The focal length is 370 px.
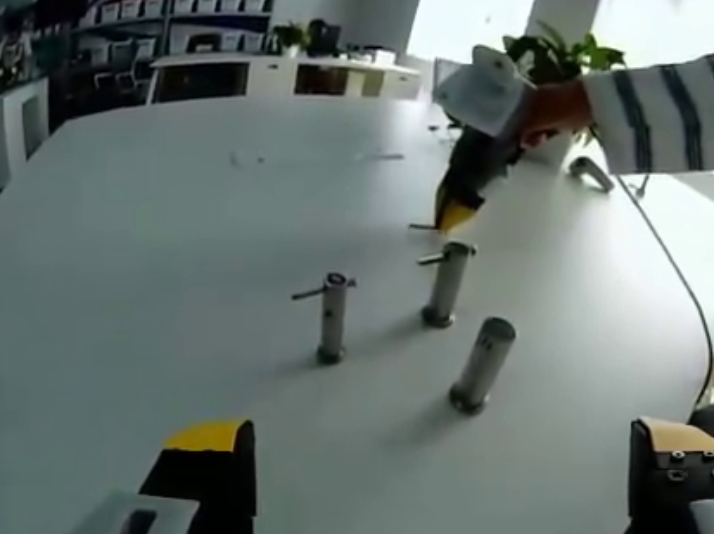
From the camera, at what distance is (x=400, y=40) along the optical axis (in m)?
3.952

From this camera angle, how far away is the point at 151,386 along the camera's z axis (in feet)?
0.658

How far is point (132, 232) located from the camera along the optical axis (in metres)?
0.335

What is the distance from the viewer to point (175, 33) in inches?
145.87

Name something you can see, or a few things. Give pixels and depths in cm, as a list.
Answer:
- pins [481, 362]: 19.1 cm

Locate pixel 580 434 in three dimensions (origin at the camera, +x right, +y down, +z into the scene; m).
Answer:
(0.144, 0.115, 0.194)

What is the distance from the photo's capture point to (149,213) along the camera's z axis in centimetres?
37.0

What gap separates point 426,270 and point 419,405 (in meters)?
0.154

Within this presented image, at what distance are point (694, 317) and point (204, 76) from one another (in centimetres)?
493.7

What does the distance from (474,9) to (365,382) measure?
12.799 feet

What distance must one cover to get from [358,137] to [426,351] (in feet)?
1.812

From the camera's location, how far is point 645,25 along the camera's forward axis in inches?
58.58

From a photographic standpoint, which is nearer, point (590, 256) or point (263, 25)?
point (590, 256)

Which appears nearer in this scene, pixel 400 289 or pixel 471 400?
pixel 471 400

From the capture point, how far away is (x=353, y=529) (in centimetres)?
14.7

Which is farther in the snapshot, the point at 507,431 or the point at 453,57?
the point at 453,57

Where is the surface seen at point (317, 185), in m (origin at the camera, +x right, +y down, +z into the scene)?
(-0.054, -0.106, 0.475)

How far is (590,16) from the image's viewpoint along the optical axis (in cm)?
178.5
